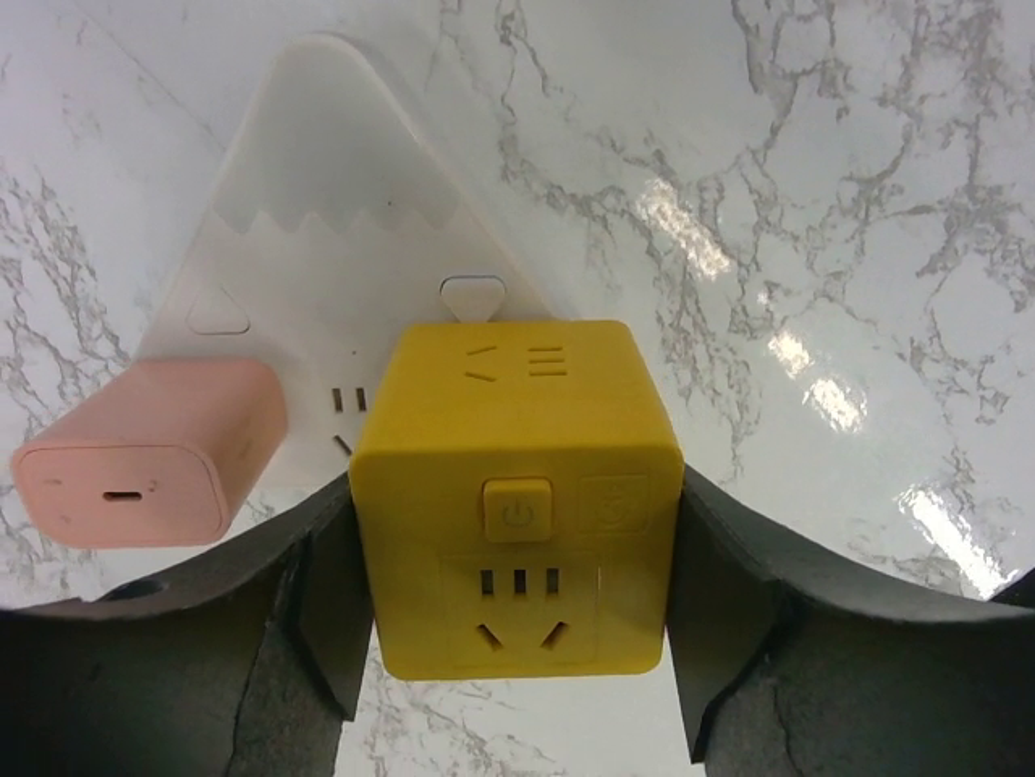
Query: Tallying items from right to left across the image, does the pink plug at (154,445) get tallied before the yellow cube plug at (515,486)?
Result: no
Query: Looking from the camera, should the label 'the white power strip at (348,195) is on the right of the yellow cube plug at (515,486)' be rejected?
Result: yes
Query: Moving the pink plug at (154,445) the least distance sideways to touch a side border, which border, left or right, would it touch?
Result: left
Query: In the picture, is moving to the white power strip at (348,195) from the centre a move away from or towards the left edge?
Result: towards
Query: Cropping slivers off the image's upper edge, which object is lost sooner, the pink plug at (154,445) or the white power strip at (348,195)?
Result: the white power strip
